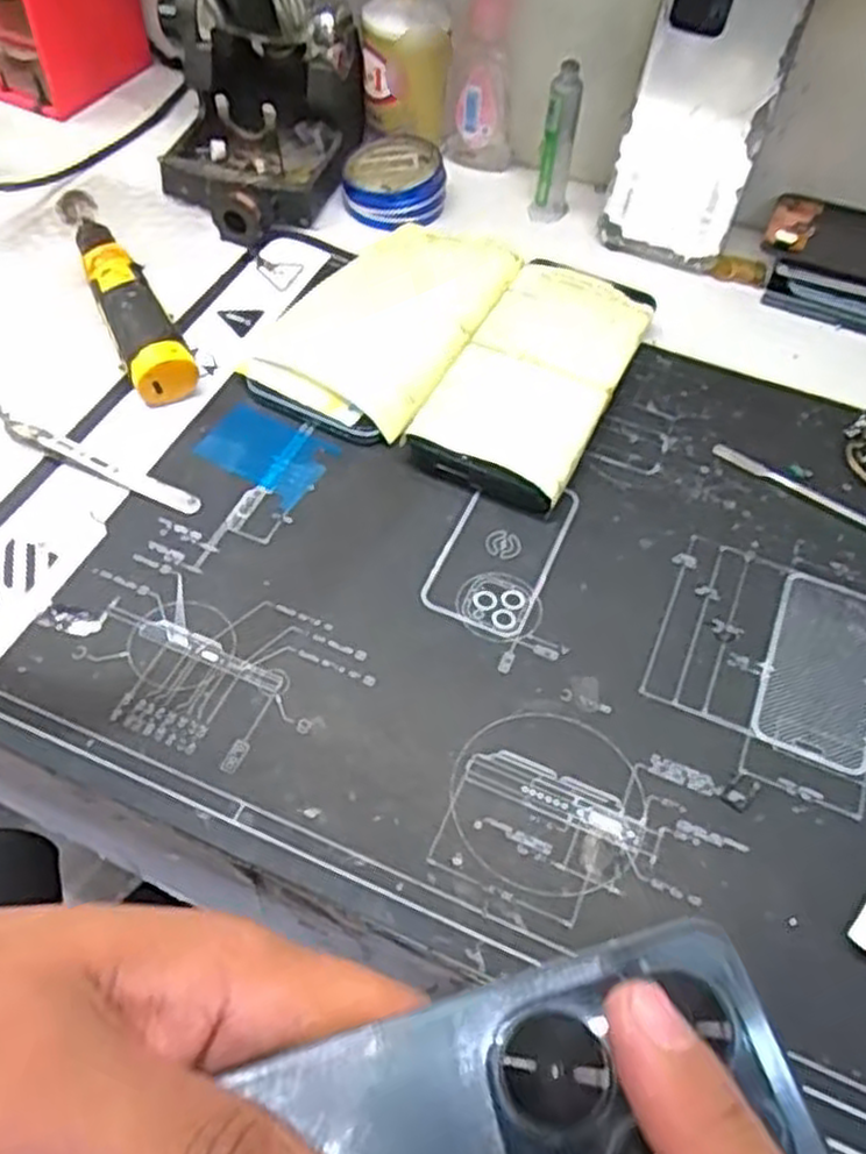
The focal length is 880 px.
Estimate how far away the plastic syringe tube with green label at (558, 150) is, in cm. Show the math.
Endpoints: (574, 58), (545, 222)
Real size ≈ 9.9 cm
Apparent size = √((574 - 545)² + (222 - 58)²) = 167 px
Depth = focal length × real size / apparent size = 880 × 9.9 / 167 = 52.2 cm
